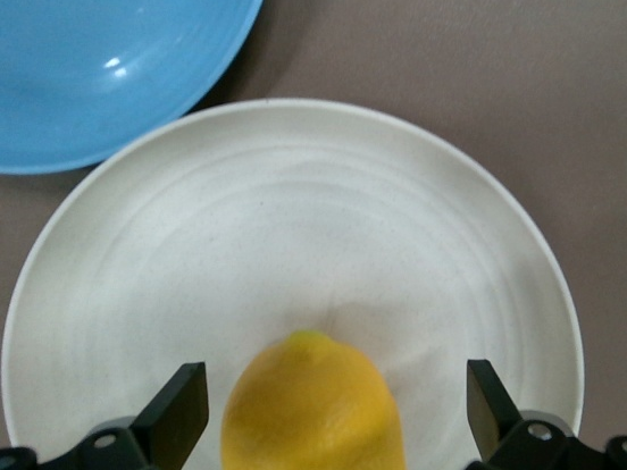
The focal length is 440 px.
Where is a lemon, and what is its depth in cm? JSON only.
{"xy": [311, 411], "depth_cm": 14.3}
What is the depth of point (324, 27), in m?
0.183
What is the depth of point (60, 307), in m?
0.166
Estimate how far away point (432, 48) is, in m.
0.183
